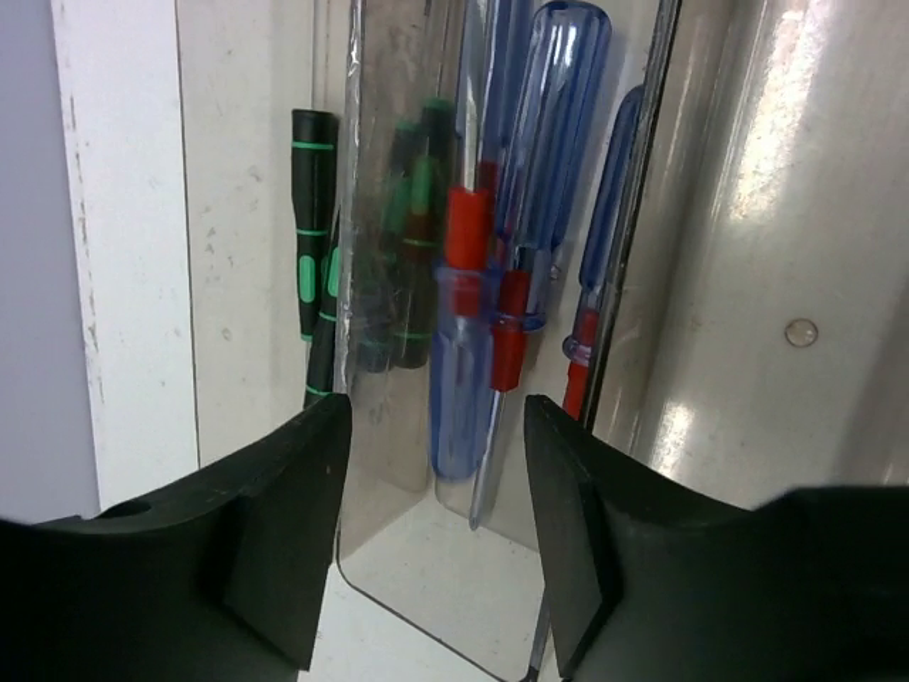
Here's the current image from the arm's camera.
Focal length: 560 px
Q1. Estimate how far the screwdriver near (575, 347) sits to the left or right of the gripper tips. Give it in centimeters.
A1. 4.3 cm to the right

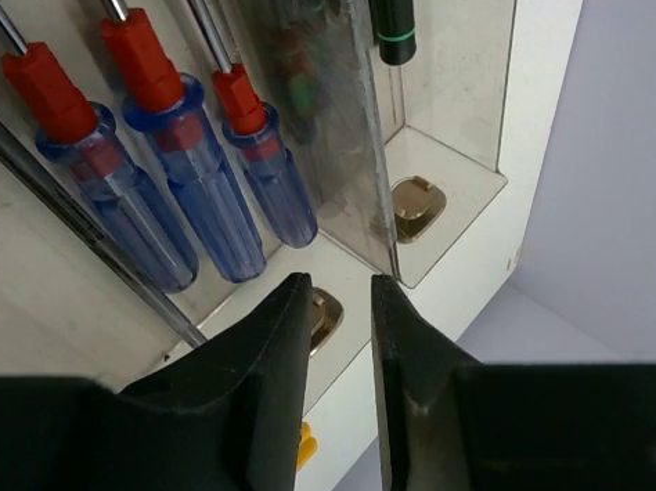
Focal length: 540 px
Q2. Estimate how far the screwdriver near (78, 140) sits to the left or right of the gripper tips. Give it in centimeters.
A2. 6.5 cm to the left

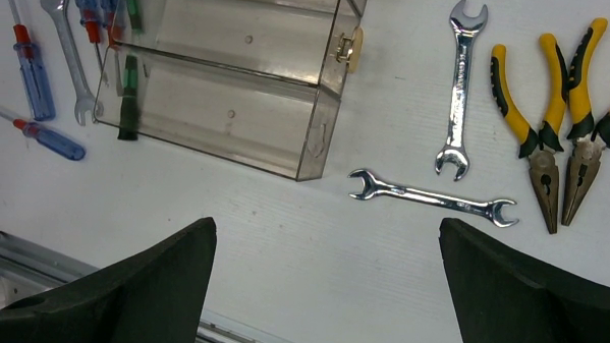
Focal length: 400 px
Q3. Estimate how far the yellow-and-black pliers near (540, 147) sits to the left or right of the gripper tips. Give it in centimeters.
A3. 17.3 cm to the right

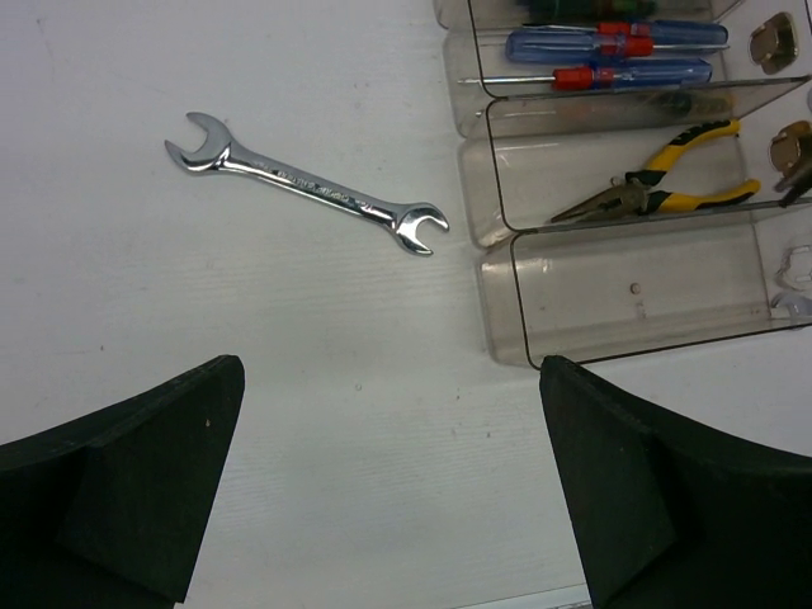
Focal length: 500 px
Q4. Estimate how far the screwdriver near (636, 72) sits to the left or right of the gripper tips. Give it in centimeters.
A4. 16.4 cm to the right

